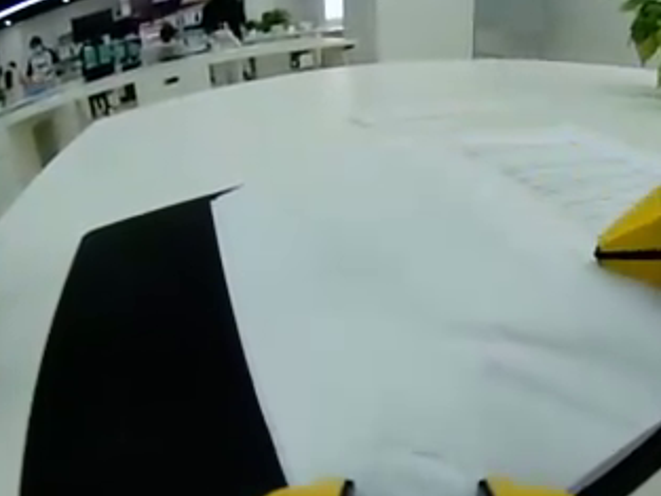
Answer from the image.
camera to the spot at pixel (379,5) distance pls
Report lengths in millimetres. 2525
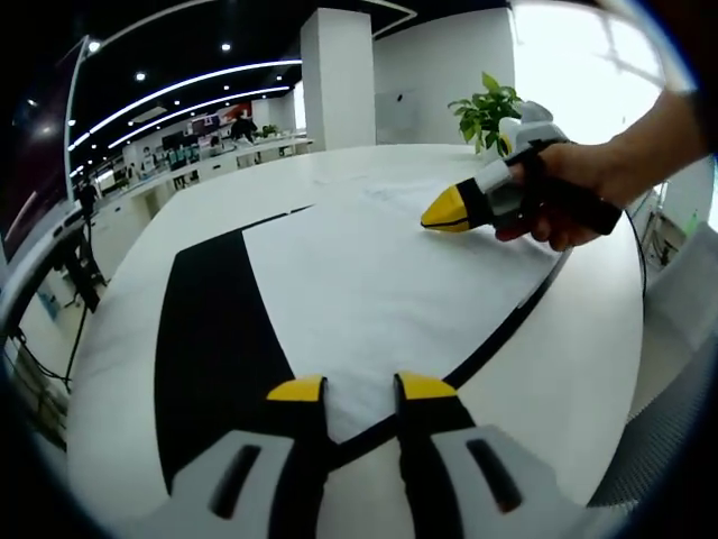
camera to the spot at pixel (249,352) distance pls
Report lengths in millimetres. 141
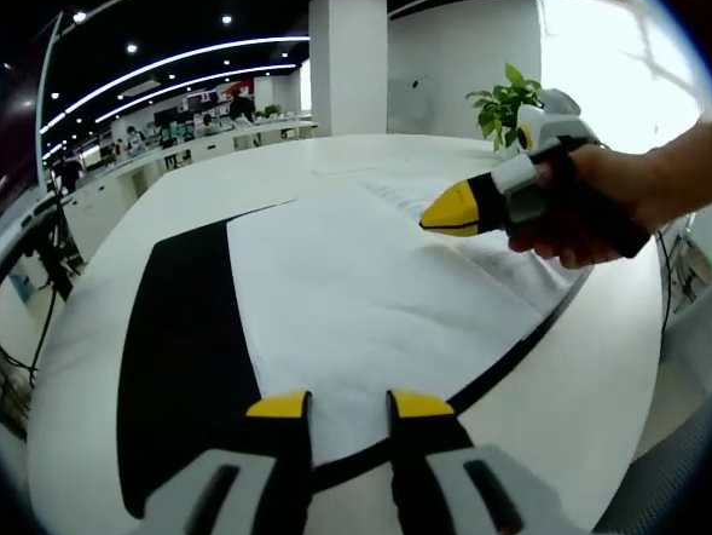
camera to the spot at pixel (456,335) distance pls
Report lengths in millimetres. 146
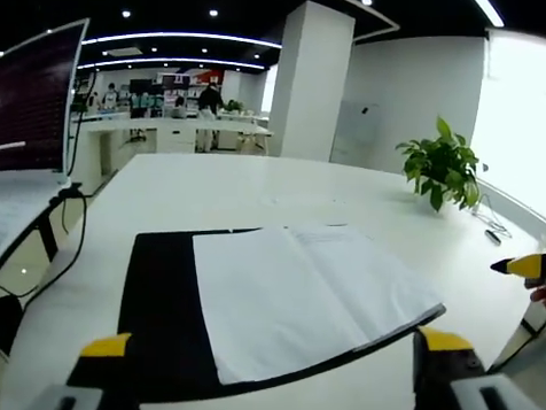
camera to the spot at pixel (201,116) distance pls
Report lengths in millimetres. 3143
